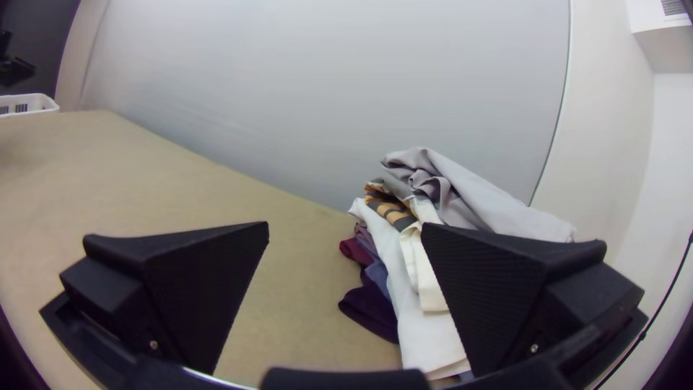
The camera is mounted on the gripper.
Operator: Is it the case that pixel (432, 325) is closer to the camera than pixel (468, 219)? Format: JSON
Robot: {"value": true}
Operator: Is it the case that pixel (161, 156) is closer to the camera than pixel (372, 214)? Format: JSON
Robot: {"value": false}
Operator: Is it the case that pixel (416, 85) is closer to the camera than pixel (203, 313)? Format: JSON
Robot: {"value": false}
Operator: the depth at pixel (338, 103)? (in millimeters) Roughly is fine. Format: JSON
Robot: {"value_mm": 586}
